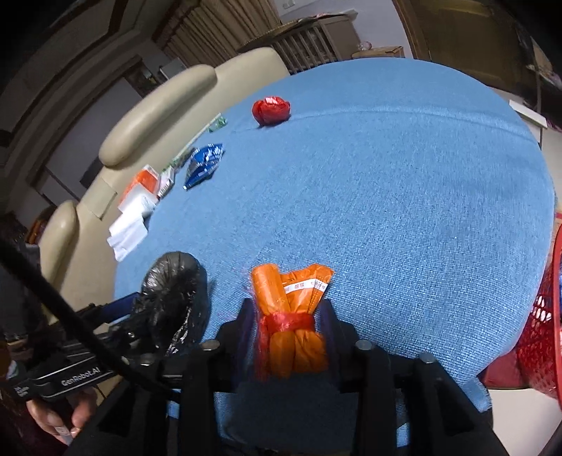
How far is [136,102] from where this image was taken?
279.1 centimetres

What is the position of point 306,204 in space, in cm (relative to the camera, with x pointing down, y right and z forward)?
(-3.8, 2.0, 19.0)

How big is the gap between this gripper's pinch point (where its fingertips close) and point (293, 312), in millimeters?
10

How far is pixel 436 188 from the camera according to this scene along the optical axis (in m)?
0.134

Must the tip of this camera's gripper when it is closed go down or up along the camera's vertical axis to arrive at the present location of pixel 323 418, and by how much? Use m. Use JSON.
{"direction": "down", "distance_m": 0.061}

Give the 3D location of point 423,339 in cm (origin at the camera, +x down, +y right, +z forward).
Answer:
(5.0, 7.6, 9.2)

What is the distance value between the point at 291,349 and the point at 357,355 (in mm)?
42

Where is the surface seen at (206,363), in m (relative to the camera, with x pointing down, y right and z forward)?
(0.041, -0.028, 0.065)

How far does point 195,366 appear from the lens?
0.205 ft

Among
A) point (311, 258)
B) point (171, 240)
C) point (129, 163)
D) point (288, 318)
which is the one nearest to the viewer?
point (288, 318)

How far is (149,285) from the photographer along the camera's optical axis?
0.543ft

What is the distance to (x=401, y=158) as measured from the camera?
0.167m

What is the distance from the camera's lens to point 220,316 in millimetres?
166

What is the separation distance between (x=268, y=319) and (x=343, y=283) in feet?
0.175

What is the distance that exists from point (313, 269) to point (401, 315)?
6.2cm

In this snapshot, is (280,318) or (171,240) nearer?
(280,318)

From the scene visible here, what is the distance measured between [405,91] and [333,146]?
184mm

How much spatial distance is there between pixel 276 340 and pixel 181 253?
13.1 cm

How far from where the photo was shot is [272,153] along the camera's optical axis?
0.908ft

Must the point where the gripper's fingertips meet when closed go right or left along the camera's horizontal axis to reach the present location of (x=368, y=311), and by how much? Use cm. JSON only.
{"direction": "right", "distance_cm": 4.8}

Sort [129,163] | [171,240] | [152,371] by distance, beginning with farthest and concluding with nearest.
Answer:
[129,163] > [171,240] > [152,371]

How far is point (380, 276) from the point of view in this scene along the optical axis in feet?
0.409

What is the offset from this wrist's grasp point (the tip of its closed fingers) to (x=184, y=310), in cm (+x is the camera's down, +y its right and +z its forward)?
(1.3, -7.9, 2.2)

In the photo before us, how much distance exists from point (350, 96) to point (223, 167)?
247mm

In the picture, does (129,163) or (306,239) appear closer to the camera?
(306,239)

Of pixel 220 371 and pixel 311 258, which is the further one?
pixel 311 258

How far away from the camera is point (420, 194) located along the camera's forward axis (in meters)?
0.140
